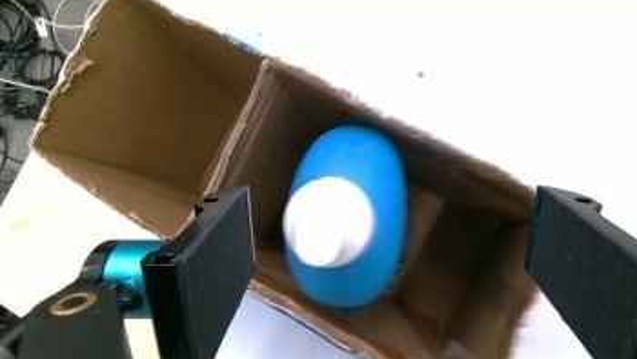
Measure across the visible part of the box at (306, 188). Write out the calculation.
Physical size ≈ 25.3 cm
Endpoints: (77, 49), (519, 318)
Size in pixels = √((519 − 77)² + (318 − 49)²) = 517 px
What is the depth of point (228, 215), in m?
0.089
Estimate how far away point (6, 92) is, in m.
1.230
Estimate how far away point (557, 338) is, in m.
0.306
